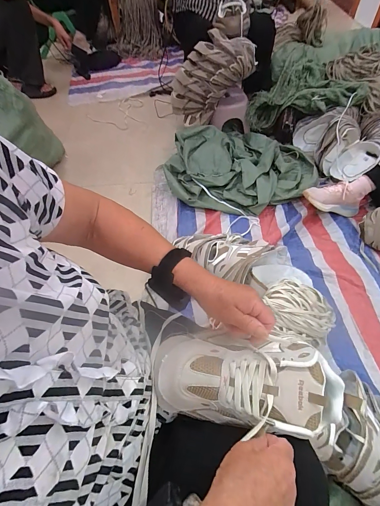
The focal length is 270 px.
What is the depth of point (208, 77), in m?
1.124
